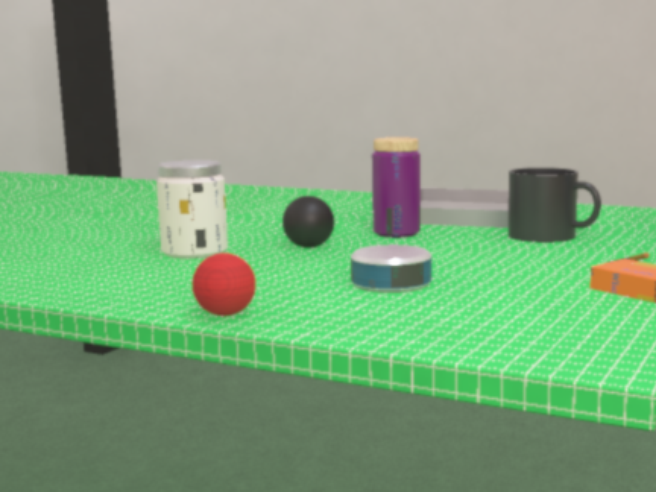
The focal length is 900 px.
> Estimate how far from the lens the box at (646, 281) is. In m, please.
0.847 m.
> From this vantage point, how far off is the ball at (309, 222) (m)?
1.115 m.
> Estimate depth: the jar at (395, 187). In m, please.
1.188 m.
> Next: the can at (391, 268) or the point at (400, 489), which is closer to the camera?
The can at (391, 268).
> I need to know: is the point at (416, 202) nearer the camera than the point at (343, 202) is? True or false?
True.
